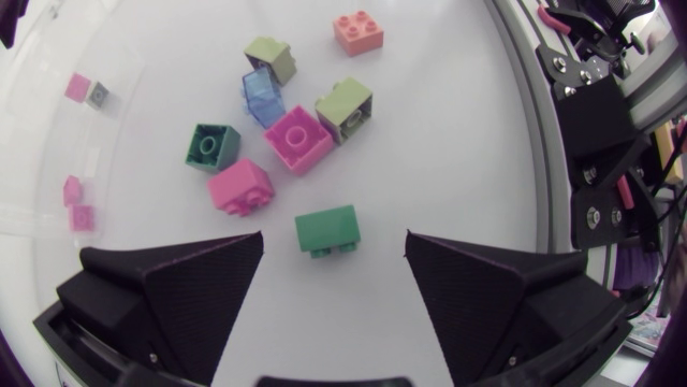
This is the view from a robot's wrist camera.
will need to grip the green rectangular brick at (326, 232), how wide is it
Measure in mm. I'd put it at 21mm.
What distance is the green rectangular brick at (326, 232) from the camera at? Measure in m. The camera is 0.121m from the green rectangular brick at (326, 232).
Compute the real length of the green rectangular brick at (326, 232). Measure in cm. close to 3.1cm
